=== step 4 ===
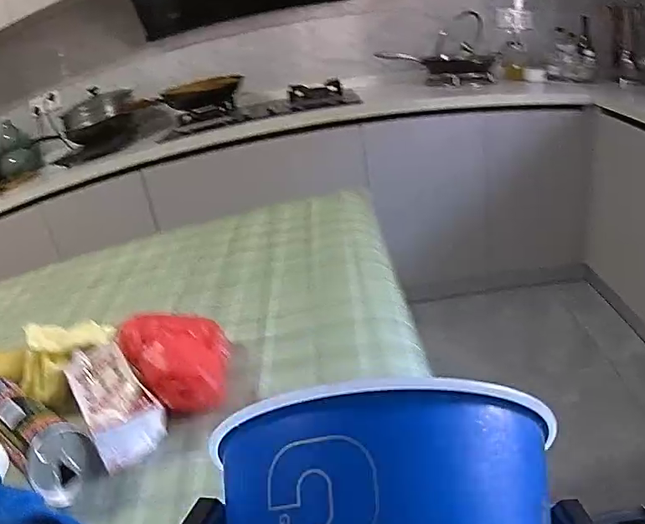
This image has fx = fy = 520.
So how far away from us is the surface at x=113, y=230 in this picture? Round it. 1.8 metres
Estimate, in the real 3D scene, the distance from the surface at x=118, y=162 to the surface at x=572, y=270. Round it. 1.8 metres
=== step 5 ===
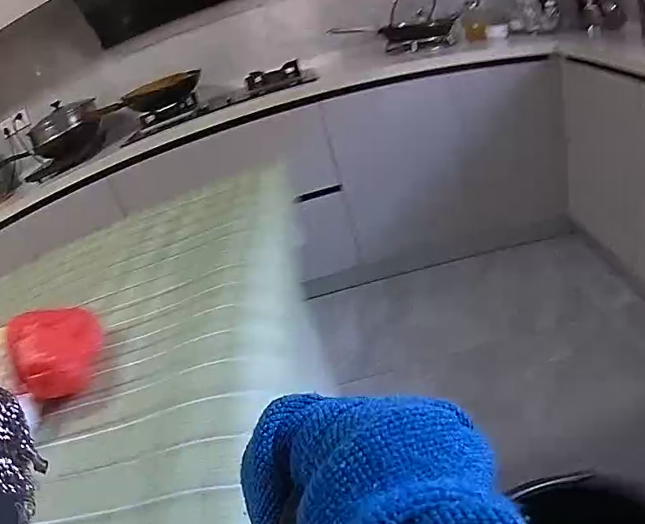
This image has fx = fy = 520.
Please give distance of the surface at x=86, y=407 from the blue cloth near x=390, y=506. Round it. 0.3 metres
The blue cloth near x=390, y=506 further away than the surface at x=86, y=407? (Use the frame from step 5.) no
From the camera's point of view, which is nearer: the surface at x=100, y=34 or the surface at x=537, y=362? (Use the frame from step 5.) the surface at x=537, y=362
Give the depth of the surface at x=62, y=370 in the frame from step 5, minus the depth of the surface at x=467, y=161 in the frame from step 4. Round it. -1.4 metres
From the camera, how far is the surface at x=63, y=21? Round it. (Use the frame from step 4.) 1.9 metres
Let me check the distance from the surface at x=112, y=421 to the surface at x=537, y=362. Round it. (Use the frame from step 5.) 1.3 metres
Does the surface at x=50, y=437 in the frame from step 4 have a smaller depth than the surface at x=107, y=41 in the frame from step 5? yes
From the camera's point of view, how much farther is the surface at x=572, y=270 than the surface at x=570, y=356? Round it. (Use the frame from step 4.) 0.4 metres
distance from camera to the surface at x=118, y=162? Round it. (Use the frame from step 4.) 1.7 metres
